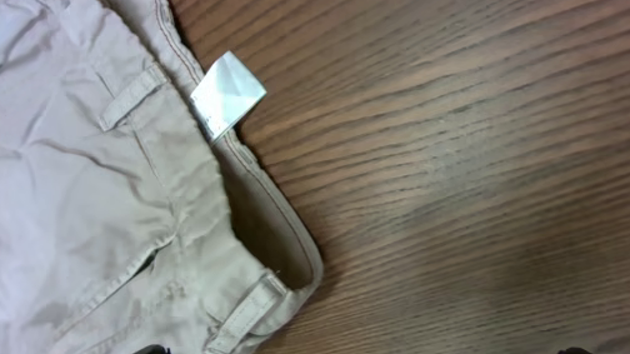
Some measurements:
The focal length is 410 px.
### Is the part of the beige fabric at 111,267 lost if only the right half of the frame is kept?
Yes.

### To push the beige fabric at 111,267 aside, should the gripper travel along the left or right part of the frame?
Left.

